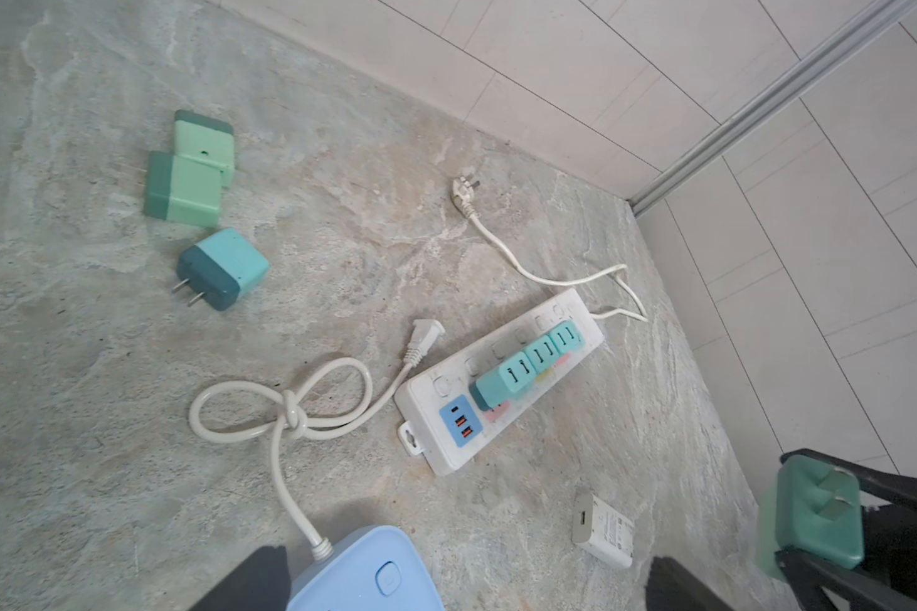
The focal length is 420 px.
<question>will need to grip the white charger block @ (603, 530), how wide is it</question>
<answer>Roughly 6.6 cm.</answer>
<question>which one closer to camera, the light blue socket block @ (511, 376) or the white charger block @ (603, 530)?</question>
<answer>The light blue socket block.</answer>
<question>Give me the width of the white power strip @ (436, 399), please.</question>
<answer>Roughly 7.6 cm.</answer>
